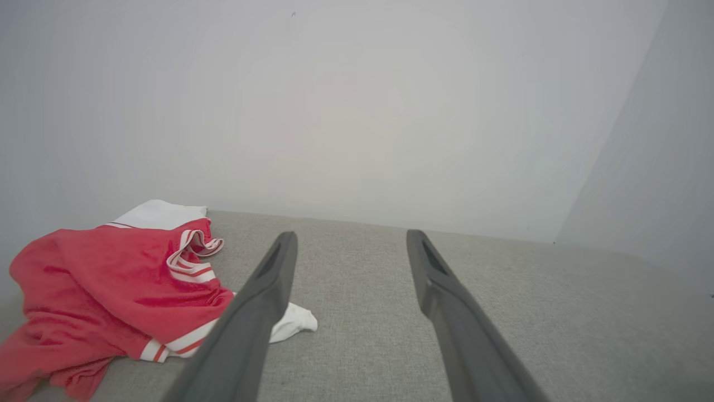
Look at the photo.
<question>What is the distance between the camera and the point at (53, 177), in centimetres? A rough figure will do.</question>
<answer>57 cm.</answer>
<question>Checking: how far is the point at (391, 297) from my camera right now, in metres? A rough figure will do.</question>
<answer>0.30 m.</answer>
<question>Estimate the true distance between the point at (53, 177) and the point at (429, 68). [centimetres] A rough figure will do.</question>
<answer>85 cm.</answer>
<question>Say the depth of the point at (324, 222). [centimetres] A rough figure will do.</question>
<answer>44 cm.</answer>
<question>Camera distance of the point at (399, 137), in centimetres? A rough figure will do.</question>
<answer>61 cm.</answer>
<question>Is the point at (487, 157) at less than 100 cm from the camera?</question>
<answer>Yes.</answer>
